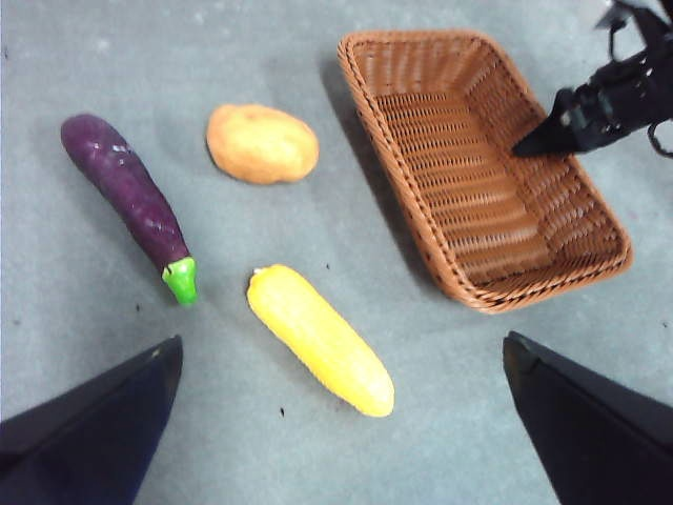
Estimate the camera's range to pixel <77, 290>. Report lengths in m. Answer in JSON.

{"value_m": 0.33}

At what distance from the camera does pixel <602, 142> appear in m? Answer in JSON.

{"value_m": 0.41}

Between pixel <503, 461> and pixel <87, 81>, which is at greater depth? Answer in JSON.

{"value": "pixel <87, 81>"}

